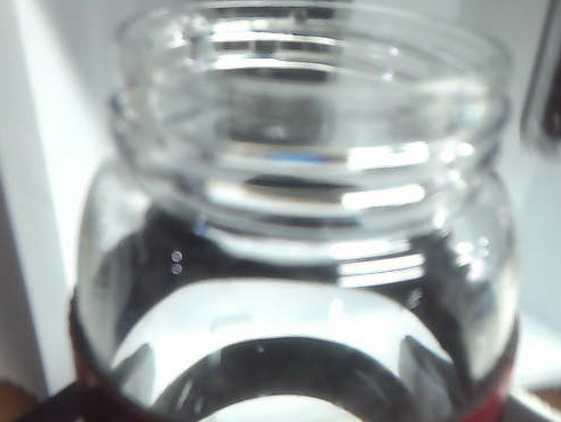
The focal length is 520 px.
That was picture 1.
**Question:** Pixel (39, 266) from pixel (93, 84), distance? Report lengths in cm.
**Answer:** ~5.8 centimetres.

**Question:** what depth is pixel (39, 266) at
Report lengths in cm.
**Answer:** ~15.4 centimetres.

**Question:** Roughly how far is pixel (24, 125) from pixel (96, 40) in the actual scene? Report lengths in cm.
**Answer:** ~2.8 centimetres.

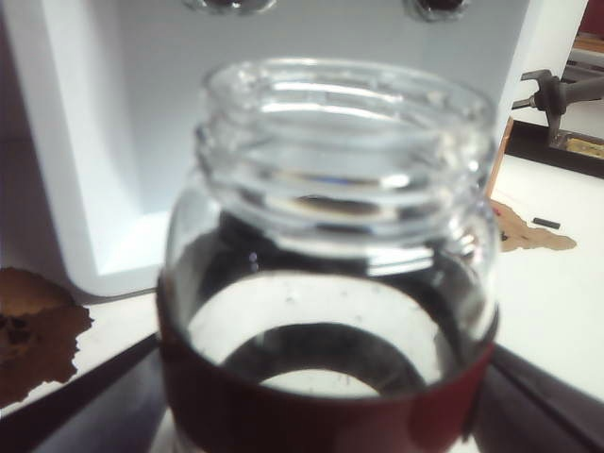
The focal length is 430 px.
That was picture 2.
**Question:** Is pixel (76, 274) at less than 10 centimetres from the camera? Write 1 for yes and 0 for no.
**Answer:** 0

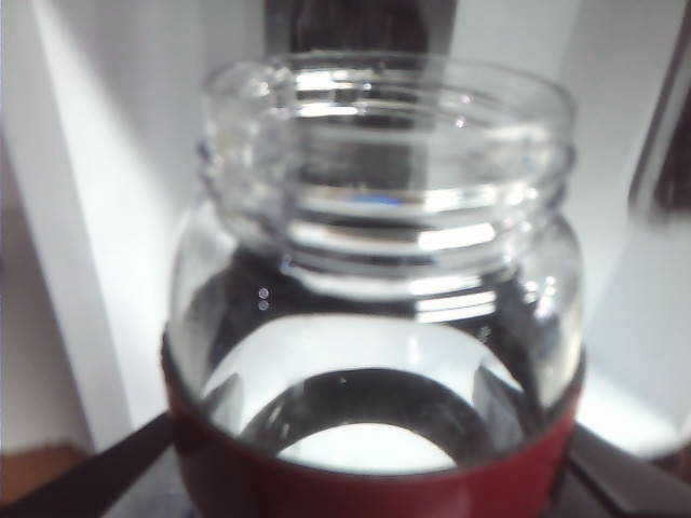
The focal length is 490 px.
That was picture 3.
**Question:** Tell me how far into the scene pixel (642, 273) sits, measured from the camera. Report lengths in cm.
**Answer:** ~20.7 centimetres.

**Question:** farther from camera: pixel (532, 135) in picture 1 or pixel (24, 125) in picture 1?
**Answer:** Pixel (532, 135) in picture 1.

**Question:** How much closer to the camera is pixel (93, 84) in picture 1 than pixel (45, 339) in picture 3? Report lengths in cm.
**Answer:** 16.6 centimetres.

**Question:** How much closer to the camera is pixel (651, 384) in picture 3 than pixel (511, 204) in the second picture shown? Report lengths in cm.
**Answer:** 12.0 centimetres.

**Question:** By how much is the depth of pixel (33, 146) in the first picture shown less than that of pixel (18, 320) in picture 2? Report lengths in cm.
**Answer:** 9.0 centimetres.

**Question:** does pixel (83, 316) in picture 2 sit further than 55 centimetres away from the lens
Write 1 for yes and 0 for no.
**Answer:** 0

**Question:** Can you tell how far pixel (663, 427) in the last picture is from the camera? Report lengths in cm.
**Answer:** ~23.5 centimetres.

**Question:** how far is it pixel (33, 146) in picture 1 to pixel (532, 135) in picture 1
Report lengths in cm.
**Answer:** ~14.7 centimetres.

